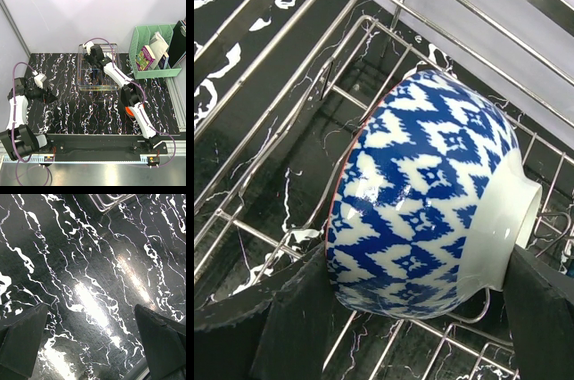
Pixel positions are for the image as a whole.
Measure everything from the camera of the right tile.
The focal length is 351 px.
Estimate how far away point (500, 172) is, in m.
0.124
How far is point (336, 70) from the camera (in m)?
0.269
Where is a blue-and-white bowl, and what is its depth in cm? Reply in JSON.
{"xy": [430, 192], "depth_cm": 11.1}
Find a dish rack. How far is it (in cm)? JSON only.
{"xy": [289, 83], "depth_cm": 20.9}
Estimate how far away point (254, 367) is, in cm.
7.4
